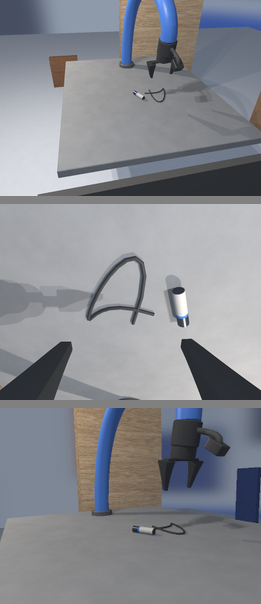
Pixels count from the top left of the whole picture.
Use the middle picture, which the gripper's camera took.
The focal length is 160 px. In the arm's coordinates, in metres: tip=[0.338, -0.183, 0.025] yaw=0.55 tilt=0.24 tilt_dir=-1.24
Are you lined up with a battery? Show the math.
Battery: pixel (180, 306)
Going straight down, the gripper lands at: (130, 272)
Offset right in the image: about 0.071 m
Offset up in the image: about -0.043 m
Image right, in the arm's axes = (cos(yaw), sin(yaw)) = (cos(0.55), sin(0.55)) = (0.853, 0.523)
Image up, in the arm's axes = (-sin(yaw), cos(yaw)) = (-0.523, 0.853)
Move = offset right * image right + offset up * image up = 0.071 * (0.853, 0.523) + (-0.043) * (-0.523, 0.853) = (0.083, 0.000) m
Goal = tip + move = (0.338, -0.183) + (0.083, 0.000) = (0.421, -0.183) m
Distance to move = sqrt(0.083^2 + 0.000^2) = 0.083 m
Lined up (within 0.02 m)? 0.083 >= 0.02, so no
